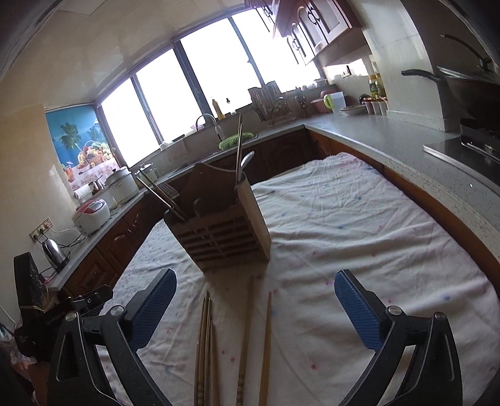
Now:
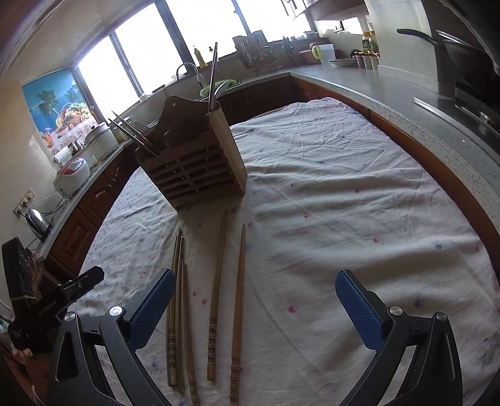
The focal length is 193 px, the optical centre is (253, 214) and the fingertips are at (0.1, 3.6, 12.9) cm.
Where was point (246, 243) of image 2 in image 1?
[272, 308]
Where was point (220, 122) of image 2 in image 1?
[246, 194]
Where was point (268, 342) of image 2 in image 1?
[292, 393]
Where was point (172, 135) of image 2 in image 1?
[201, 203]
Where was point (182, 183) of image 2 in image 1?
[210, 248]
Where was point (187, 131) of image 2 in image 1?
[215, 201]
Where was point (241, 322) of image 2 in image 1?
[268, 377]
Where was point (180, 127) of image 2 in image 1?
[208, 197]
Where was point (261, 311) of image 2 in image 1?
[286, 368]
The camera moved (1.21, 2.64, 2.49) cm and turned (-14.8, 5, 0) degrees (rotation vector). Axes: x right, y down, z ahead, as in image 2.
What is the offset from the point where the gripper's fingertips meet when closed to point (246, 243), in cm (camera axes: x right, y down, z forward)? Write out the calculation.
Match in image 1: (272, 308)
Lens distortion: small
With the camera's turn undone = (272, 308) rotated by (14.8, -5, 0) degrees = (254, 252)
Parallax in y = 252 - 243 = 9 px, too small to triangulate
Estimated depth: about 23.5 cm
Right of the camera = (x - centre x) * depth / focal length = (246 - 253) * 23.5 / 193 = -0.9 cm
Down from the camera = (y - centre y) * depth / focal length = (243 - 214) * 23.5 / 193 = 3.5 cm
Offset = (right, down, depth) - fingertips = (-0.9, 3.5, 23.5) - (0.1, 3.6, 12.9) = (-1.0, -0.1, 10.6) cm
Would the fingertips close on that exact spot? no
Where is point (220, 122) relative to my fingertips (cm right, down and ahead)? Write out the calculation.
Match in image 1: (246, 194)
Lens distortion: too large to triangulate
Estimated depth: about 25.1 cm
Right of the camera: about -4.8 cm
Down from the camera: about -13.2 cm
Offset = (right, down, depth) - fingertips = (-4.8, -13.2, 25.1) - (0.1, 3.6, 12.9) = (-4.9, -16.8, 12.2) cm
Would the fingertips close on that exact spot? no
